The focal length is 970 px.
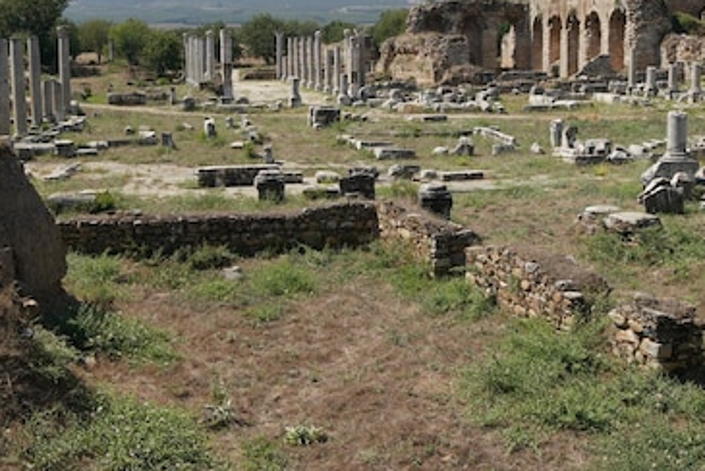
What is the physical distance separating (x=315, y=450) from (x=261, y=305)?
12.6 ft

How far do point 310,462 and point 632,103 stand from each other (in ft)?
106

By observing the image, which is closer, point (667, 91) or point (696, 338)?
point (696, 338)

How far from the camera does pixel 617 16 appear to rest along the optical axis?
53.1m

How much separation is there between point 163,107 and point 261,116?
342 inches

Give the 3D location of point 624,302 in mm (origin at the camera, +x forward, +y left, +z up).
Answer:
(9467, -2625, -637)

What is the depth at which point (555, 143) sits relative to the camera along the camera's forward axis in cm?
2617

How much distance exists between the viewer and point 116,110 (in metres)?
43.7

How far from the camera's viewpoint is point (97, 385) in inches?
332

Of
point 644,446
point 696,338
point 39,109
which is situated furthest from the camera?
point 39,109

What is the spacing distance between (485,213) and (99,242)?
635 centimetres

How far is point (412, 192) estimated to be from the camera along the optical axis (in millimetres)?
18451

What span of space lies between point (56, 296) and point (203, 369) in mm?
2354

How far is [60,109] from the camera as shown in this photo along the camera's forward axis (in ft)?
124

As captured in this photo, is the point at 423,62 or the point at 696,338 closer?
the point at 696,338

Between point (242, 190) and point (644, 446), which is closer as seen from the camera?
point (644, 446)

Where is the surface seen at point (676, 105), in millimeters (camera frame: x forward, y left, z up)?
(35189, -11751, 4733)

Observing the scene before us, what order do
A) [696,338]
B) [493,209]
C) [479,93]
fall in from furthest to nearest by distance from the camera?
[479,93]
[493,209]
[696,338]

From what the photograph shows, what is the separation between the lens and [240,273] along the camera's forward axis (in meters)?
12.6

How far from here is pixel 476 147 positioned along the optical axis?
27192 mm

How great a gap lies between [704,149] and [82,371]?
18.0 meters

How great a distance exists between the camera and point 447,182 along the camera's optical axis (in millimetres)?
20302

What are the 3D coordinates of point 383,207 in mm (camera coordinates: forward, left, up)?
(14233, -452, 414)
